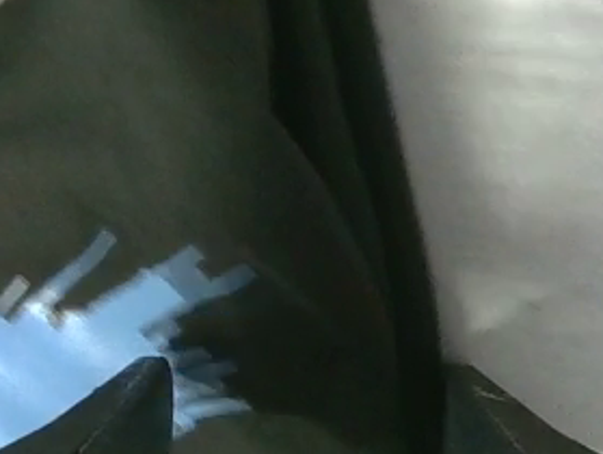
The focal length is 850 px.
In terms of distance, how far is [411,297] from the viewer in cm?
13.9

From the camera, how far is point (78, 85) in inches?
4.97

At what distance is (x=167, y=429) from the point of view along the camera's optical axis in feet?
0.474

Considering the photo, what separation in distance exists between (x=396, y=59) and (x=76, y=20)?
0.045 metres

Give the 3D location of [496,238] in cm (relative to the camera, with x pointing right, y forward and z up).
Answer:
(2.9, 12.7, -0.2)

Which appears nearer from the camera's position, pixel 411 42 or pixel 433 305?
pixel 411 42

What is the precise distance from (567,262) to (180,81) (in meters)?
0.060

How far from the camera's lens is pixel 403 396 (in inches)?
5.45

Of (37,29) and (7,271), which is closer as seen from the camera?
(37,29)

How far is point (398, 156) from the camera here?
0.421ft

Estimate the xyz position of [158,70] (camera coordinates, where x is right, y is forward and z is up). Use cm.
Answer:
(-1.9, 11.6, 2.1)

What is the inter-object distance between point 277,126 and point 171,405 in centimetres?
5.9

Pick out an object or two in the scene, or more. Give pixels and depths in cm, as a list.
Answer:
- black cloth (24,83): 13.3 cm

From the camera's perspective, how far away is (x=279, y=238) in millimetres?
124

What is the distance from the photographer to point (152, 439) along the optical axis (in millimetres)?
132

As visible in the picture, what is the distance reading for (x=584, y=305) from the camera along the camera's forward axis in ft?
0.406

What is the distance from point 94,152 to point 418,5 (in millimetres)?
53

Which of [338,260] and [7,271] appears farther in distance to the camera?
[7,271]
